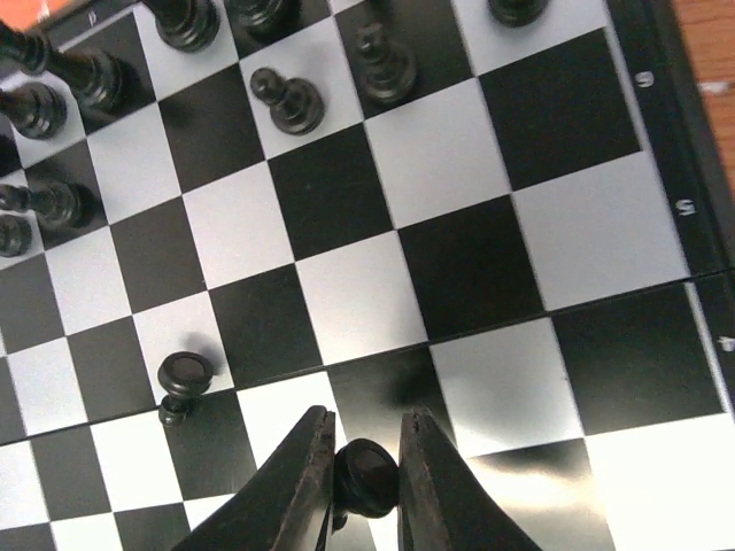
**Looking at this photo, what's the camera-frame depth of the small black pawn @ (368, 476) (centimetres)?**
9.4 centimeters

